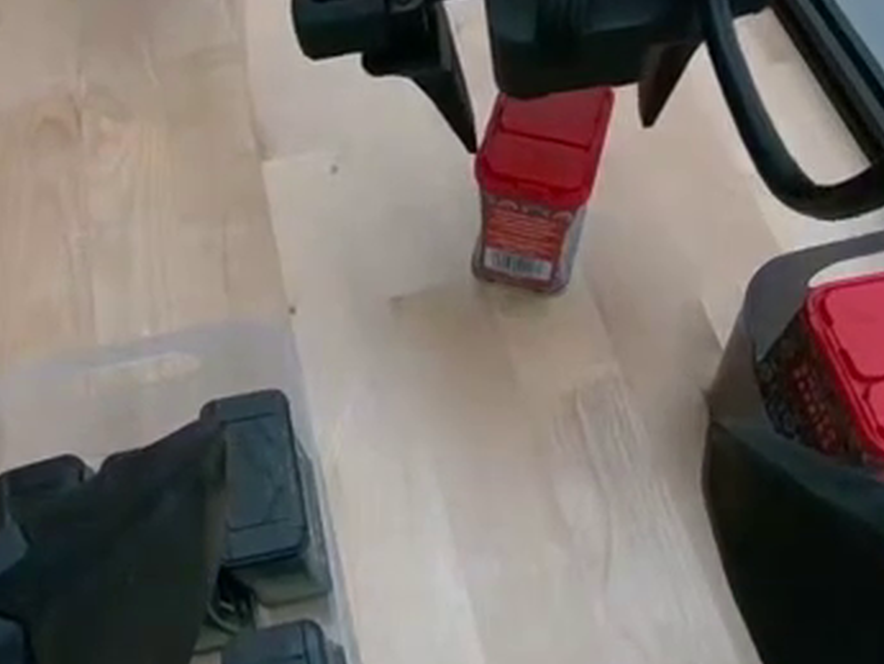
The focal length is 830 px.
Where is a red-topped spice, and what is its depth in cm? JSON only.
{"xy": [541, 185], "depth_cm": 32.8}
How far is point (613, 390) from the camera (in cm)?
36.9
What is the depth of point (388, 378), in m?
0.379
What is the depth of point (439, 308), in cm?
39.4
